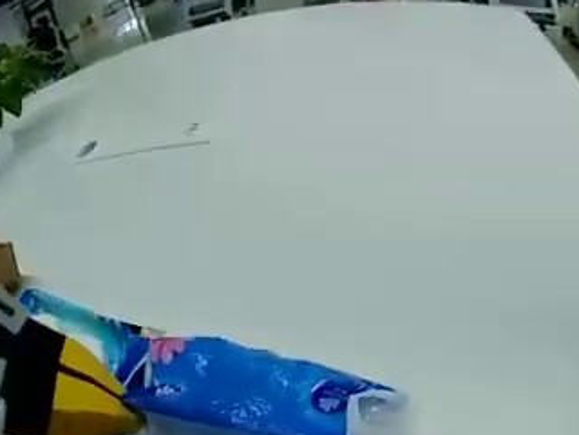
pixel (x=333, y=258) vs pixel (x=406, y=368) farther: pixel (x=333, y=258)
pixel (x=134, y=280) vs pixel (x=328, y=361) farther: pixel (x=134, y=280)
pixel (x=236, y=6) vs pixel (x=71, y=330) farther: pixel (x=236, y=6)
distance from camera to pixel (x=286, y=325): 22.8 cm
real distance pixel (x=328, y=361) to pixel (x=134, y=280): 18.0 cm
